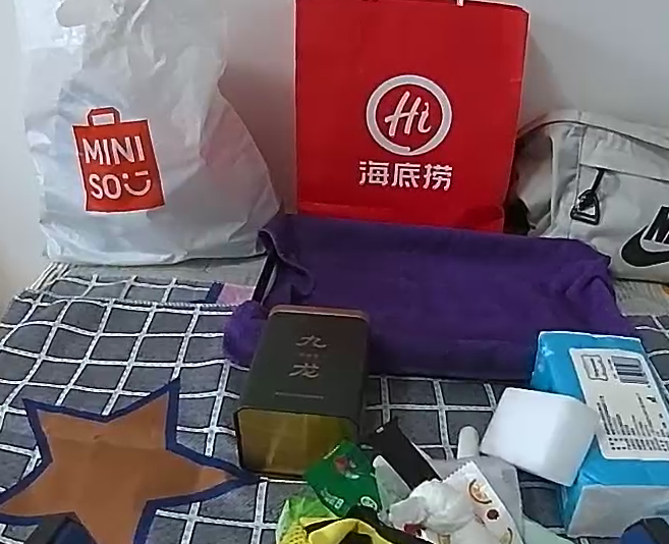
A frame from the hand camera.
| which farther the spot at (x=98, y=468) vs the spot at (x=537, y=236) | the spot at (x=537, y=236) |
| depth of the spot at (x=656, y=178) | 619 mm |
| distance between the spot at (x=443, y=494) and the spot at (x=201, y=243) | 385 mm |
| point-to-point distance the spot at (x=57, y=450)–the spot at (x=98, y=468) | 39 mm |
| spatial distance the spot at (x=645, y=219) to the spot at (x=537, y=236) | 125 mm |
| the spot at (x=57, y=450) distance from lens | 409 mm |
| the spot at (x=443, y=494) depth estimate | 326 mm |
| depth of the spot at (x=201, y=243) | 623 mm |
